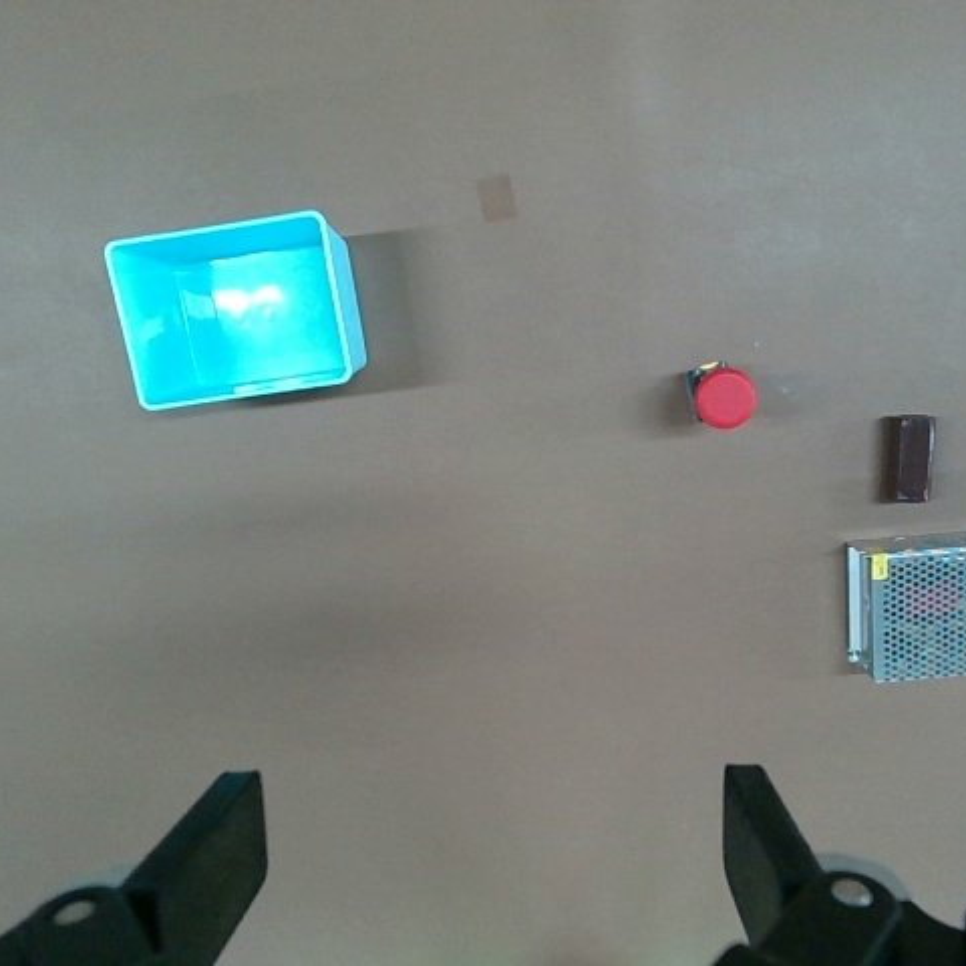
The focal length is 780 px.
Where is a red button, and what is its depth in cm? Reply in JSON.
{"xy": [727, 391], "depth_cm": 50.0}
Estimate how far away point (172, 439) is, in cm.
59.3
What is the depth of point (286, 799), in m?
0.655
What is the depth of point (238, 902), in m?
0.139
